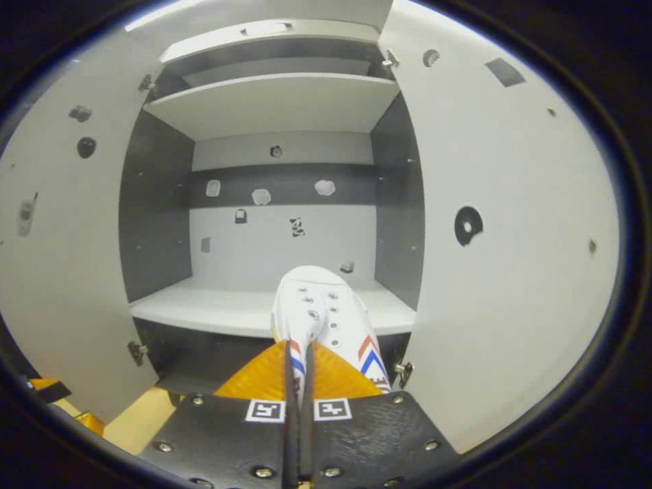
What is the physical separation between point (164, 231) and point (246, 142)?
1.103 feet

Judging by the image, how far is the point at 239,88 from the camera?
0.28 m

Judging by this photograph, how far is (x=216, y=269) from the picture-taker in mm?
527

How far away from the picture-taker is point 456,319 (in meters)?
0.19

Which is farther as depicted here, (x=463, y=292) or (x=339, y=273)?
(x=339, y=273)

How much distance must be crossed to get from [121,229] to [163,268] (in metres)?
0.17

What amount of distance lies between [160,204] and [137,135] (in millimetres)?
189

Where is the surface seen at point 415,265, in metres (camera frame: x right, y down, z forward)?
(0.142, 0.037, 0.323)

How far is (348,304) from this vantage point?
170 mm

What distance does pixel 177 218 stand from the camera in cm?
44.3

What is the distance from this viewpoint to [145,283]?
1.029 ft

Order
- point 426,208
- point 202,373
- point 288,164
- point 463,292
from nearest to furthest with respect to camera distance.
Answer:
point 463,292, point 426,208, point 202,373, point 288,164

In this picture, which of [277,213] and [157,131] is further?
[277,213]

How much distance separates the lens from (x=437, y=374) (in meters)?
0.19

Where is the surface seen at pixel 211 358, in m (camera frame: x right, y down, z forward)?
(-0.262, 0.310, 0.396)

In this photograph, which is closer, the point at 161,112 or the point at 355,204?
the point at 161,112

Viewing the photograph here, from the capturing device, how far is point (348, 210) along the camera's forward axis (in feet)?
1.77

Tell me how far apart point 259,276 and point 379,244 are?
318 mm

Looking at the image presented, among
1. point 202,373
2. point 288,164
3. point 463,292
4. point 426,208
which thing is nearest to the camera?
point 463,292

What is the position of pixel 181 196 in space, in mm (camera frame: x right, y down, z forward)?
(-362, -144, 454)

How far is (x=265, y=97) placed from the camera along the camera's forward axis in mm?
329

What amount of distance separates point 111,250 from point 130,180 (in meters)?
0.15

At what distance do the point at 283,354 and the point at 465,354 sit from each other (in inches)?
7.03
